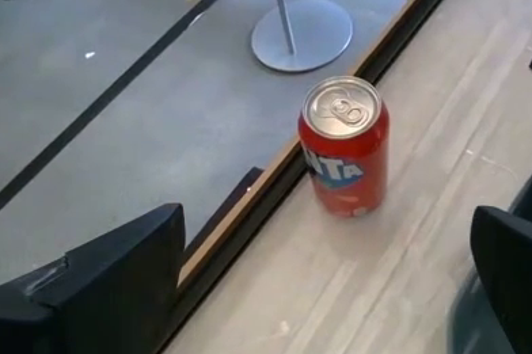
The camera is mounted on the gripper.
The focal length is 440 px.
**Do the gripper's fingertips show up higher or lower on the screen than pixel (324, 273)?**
In the photo, the gripper's fingertips appear higher than pixel (324, 273).

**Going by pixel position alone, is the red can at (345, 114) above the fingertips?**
Yes.

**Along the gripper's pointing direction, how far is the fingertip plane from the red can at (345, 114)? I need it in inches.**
Depth-wise, along the approach, the red can at (345, 114) lies in front of the fingers by 7.9 inches.

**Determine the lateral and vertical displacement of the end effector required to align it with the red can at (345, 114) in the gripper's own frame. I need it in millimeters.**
The alignment correction needed for the red can at (345, 114) in the tool frame is 38 millimeters to the right and 26 millimeters down.

